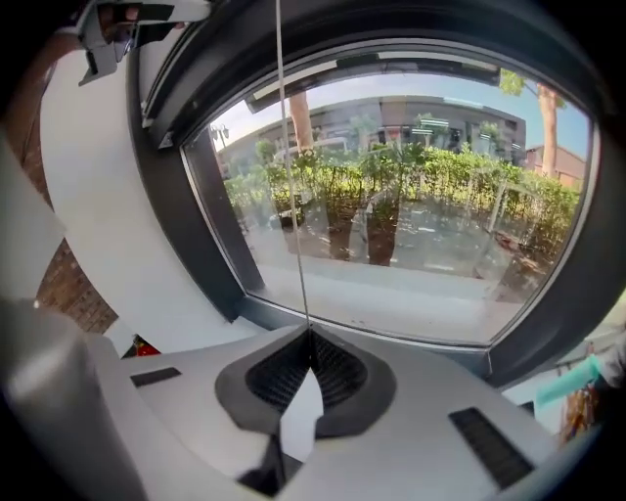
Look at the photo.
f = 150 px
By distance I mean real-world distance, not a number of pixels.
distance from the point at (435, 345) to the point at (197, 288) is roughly 731 millimetres
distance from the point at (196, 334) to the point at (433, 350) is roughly 742 millimetres
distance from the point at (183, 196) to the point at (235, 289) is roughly 350 millimetres
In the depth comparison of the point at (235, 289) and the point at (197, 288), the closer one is the point at (197, 288).
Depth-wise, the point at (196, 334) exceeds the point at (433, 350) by 116 millimetres.
